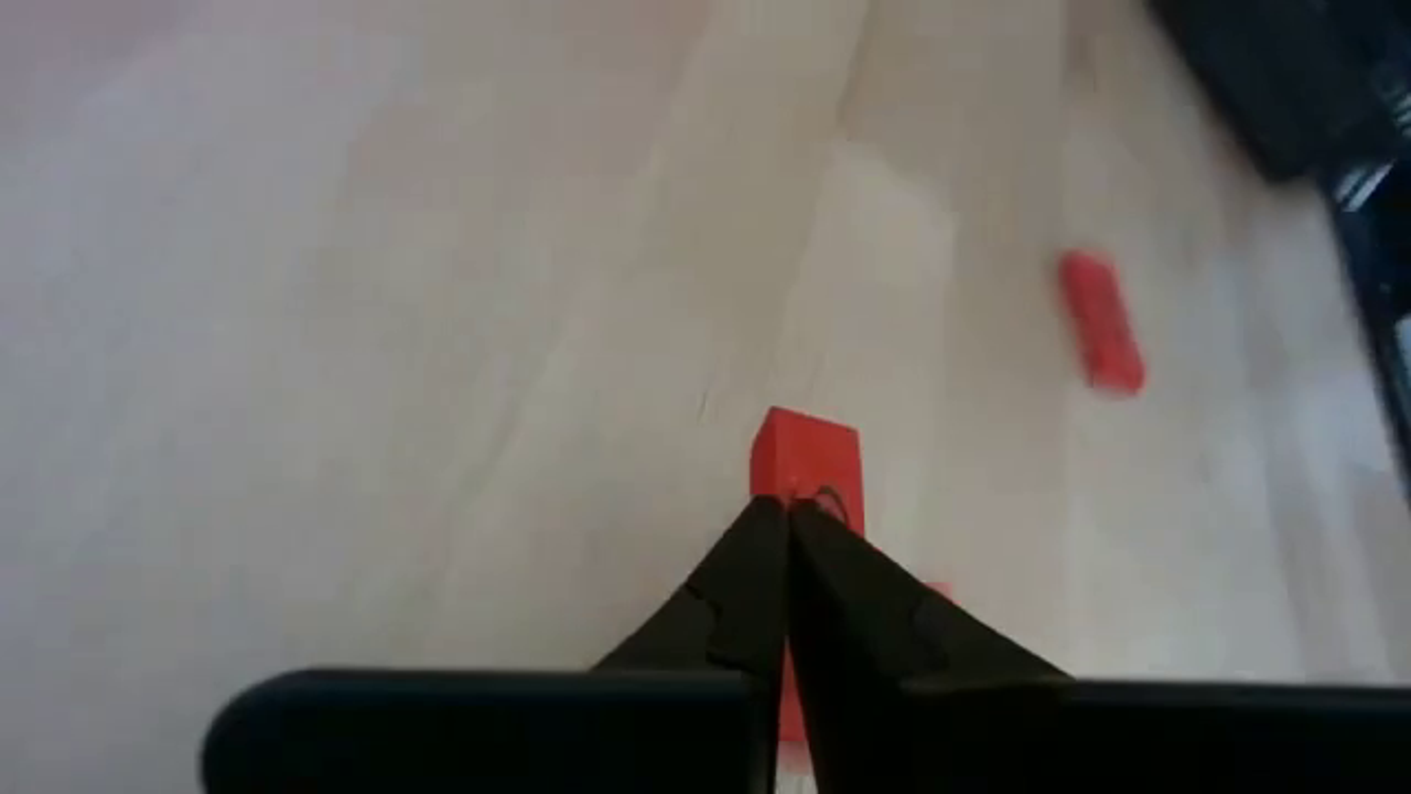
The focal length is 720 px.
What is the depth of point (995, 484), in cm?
18.2
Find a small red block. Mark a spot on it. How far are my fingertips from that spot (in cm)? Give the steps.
Where the fingertips would meet: at (778, 529), depth: about 11.0 cm
Small red block: at (1114, 365), depth: about 22.1 cm
Forward = object depth - fingertip depth = 22.1 - 11.0 = 11.1 cm
Right of the fingertips: about 11.5 cm
Down from the fingertips: about -3.1 cm
Distance = sqrt(forward^2 + right^2 + down^2) = sqrt(11.1^2 + 11.5^2 + (-3.1)^2) = 16.3 cm
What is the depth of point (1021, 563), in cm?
17.5
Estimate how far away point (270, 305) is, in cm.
12.3
